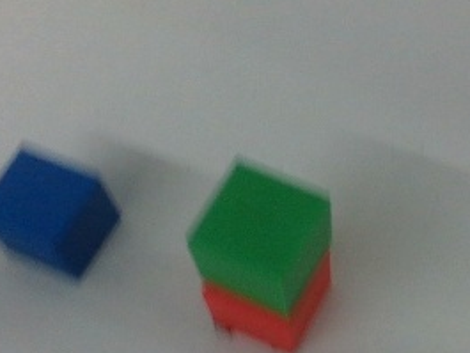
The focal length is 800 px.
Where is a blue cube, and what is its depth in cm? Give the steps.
Position in the image: (48, 211)
Edge pixels: (0, 177), (100, 244)
Span in the image = sqrt((100 - 0)^2 + (244 - 177)^2) = 120 px
True span ≈ 6.5 cm
Distance = focal length * true span / span in the image = 800 * 6.5 / 120 = 43.3 cm
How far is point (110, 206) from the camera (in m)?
0.47
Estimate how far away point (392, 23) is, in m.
0.55
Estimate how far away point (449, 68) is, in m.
0.53
